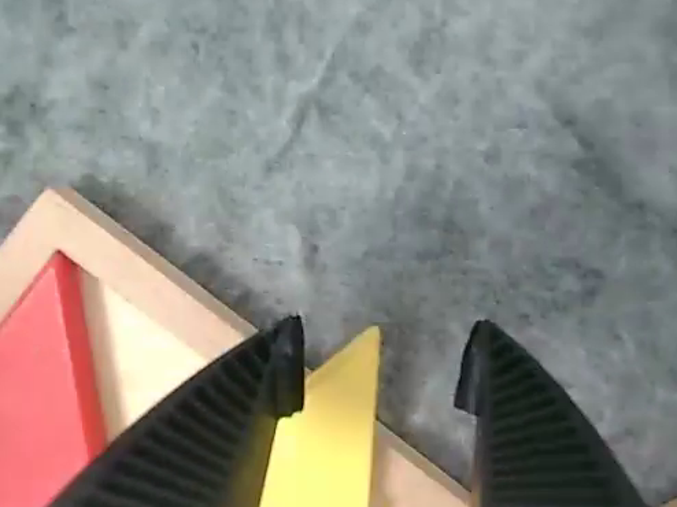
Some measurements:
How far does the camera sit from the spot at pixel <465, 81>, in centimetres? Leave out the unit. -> 13.4
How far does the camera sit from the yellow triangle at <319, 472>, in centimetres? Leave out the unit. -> 14.1
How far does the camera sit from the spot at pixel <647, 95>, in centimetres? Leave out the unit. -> 13.5
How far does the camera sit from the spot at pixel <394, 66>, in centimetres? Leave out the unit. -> 13.3
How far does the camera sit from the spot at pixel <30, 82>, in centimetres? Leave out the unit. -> 13.4
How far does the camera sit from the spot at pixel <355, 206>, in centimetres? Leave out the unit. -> 14.0
